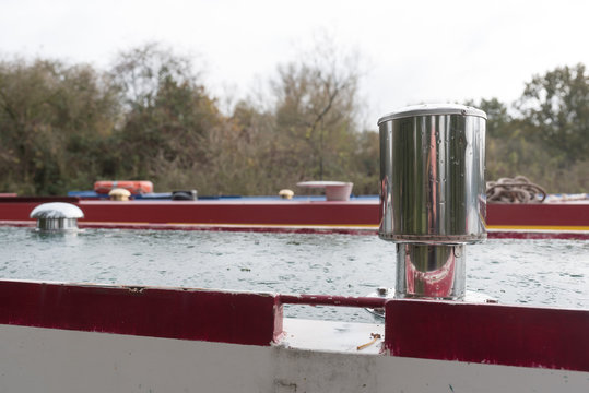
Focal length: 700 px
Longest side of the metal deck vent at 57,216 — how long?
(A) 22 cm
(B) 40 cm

A

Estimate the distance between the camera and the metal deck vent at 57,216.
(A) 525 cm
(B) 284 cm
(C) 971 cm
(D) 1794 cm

B

